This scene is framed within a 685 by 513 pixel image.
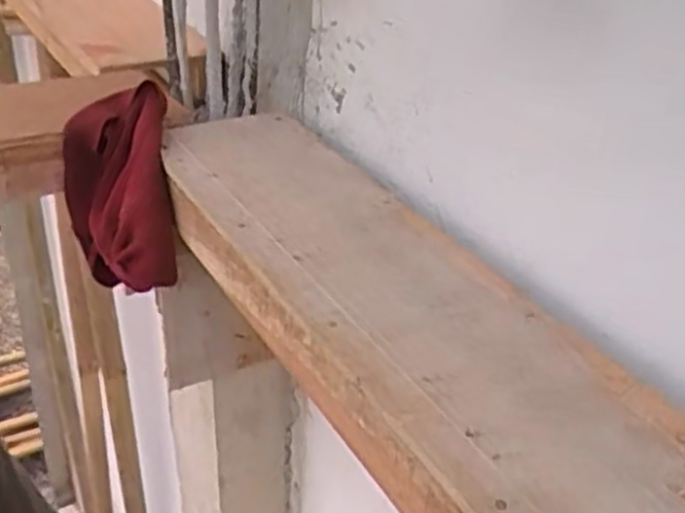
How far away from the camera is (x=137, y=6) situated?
4.405 feet

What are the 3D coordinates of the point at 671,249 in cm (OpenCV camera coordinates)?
(30.4, -0.7, 70.0)

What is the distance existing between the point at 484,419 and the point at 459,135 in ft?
1.043

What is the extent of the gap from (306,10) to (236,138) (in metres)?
0.182

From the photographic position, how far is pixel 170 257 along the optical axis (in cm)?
82.3

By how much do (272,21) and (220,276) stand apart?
400 millimetres

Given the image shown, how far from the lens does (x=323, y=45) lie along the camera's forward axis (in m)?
0.903

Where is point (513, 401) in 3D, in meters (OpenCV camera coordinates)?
(0.117, 0.100, 0.524)

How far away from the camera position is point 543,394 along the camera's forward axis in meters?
0.529

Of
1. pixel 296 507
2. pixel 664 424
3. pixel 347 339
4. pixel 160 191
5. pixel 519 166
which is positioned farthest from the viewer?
pixel 296 507

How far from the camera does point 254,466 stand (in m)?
1.256

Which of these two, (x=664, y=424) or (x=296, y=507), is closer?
(x=664, y=424)

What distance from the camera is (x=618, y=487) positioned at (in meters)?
0.466

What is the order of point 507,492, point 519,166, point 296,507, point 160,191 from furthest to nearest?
point 296,507
point 160,191
point 519,166
point 507,492

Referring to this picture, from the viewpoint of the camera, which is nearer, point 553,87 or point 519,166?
point 553,87

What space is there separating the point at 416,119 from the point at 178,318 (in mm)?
427

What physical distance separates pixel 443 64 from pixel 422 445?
1.130 feet

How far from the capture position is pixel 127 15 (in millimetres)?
1338

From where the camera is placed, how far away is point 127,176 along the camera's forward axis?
0.783 metres

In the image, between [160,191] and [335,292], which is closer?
[335,292]

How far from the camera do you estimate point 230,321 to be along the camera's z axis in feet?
3.447

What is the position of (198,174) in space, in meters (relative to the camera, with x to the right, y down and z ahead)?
(-0.146, -0.083, 0.778)

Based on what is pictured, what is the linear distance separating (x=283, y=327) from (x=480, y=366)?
172 millimetres
